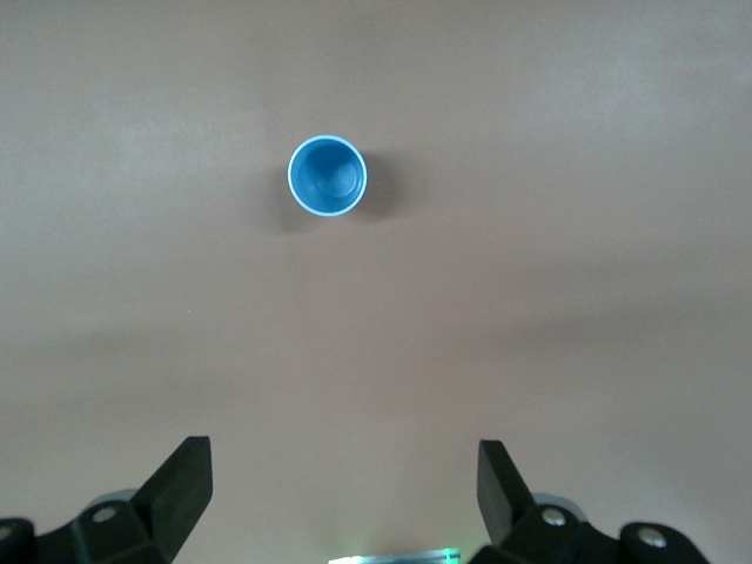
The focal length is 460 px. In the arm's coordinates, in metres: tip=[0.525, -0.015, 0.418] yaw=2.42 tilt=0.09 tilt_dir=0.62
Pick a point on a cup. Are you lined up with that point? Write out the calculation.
Cup: pixel (327, 175)
Spot straight below the gripper: (373, 264)
Gap right in the image ≈ -0.054 m
Gap up in the image ≈ 0.111 m
Image right, in the arm's axes = (cos(yaw), sin(yaw)) = (cos(2.42), sin(2.42)) = (-0.751, 0.661)
Image up, in the arm's axes = (-sin(yaw), cos(yaw)) = (-0.661, -0.751)
Move = gap right × image right + gap up × image up = -0.054 × (-0.751, 0.661) + 0.111 × (-0.661, -0.751) = (-0.033, -0.119) m
Goal = tip + move = (0.525, -0.015) + (-0.033, -0.119) = (0.492, -0.134) m
Length of the move = √((-0.033)² + (-0.119)²) = 0.123 m
Lined up (within 0.02 m)? 0.123 ≥ 0.02, so no
